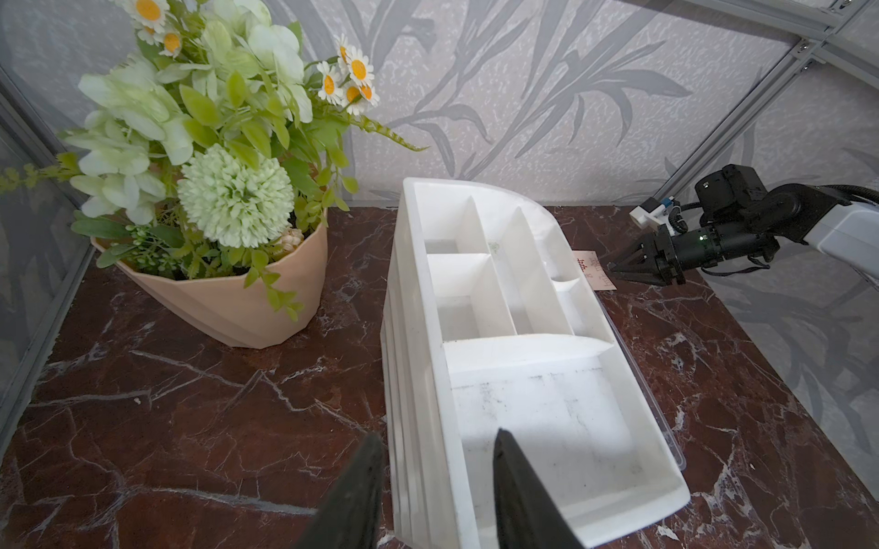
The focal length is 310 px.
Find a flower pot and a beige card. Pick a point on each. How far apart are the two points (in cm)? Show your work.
Flower pot: at (227, 309), depth ≈ 29.2 cm
Beige card: at (599, 275), depth ≈ 62.3 cm
Difference across the image ≈ 52.8 cm
Depth difference = 62.3 - 29.2 = 33.1 cm
Distance = √(difference across the image² + depth difference²) = √(52.8² + 33.1²) = 62.3 cm
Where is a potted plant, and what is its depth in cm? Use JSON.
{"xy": [208, 172], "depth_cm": 18.3}
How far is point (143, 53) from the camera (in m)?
0.213
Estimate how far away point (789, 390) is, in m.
0.568
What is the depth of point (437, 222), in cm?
28.0
